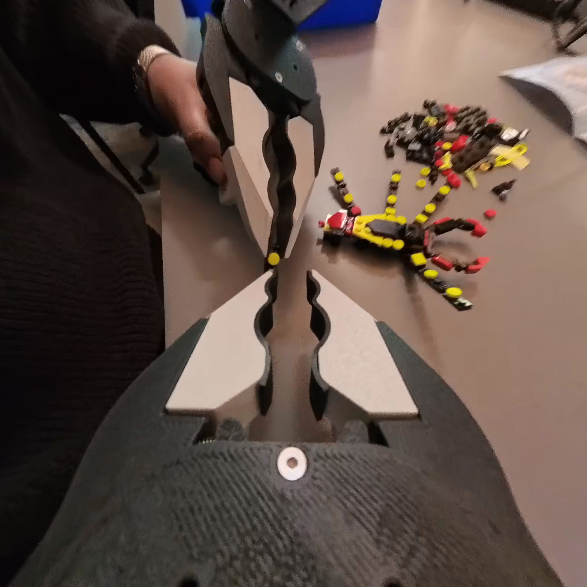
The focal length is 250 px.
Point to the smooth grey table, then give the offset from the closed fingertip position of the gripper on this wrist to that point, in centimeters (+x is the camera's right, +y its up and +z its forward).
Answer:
(444, 365), offset (10.7, -6.5, 2.1)

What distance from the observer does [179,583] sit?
0.037 m

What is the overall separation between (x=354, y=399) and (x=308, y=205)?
0.206 m

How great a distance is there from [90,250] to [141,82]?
155mm

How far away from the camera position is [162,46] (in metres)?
0.220

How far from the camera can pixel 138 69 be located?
0.212 metres

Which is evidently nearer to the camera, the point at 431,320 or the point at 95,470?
the point at 95,470

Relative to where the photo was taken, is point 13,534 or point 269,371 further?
point 13,534

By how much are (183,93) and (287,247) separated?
0.146 metres

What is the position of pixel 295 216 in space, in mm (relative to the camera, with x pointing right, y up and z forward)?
(1, 50, 160)

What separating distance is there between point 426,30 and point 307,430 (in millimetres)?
546

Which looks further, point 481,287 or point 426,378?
point 481,287

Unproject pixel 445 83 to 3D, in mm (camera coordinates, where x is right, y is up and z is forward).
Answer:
(189, 260, 306)

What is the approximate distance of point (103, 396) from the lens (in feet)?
0.507

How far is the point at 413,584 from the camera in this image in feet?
0.120

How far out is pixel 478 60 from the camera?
0.323m

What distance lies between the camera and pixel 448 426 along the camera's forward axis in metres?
0.060

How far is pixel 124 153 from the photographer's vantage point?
4.442 ft
